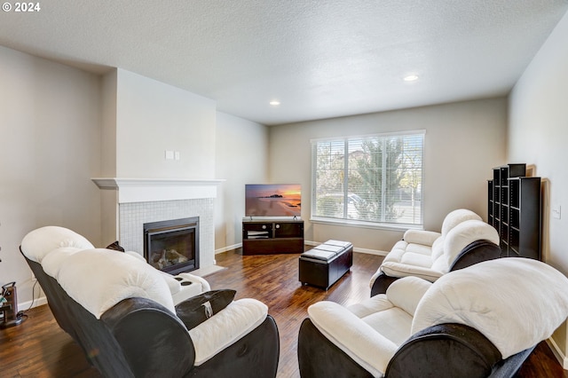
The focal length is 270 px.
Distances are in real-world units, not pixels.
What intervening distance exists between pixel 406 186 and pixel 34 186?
529 centimetres

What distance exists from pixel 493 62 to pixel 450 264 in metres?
2.30

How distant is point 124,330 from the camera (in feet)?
3.12

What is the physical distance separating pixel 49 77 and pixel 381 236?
5.34 meters

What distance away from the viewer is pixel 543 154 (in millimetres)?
2525

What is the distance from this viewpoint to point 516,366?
3.59ft

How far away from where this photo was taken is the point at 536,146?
274 centimetres

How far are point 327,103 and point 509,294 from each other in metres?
4.06

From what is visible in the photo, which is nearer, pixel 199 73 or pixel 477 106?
pixel 199 73

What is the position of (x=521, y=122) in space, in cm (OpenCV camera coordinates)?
(288, -81, 331)

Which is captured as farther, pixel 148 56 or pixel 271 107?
pixel 271 107

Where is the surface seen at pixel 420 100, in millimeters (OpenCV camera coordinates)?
(2183, -1415, 4367)

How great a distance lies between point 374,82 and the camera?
3602 mm

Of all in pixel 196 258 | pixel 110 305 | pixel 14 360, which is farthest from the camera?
pixel 196 258

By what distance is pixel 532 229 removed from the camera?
2.48 meters

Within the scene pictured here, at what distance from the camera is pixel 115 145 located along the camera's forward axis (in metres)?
3.24

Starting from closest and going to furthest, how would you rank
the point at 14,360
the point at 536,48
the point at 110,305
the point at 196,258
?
1. the point at 110,305
2. the point at 14,360
3. the point at 536,48
4. the point at 196,258

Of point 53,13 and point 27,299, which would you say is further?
point 27,299

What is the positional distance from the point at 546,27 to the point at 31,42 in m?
4.64

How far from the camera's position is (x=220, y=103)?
181 inches

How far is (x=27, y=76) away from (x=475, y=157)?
598cm

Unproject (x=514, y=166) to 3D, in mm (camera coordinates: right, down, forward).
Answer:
(2387, -235, 2824)

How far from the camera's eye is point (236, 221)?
5.58m
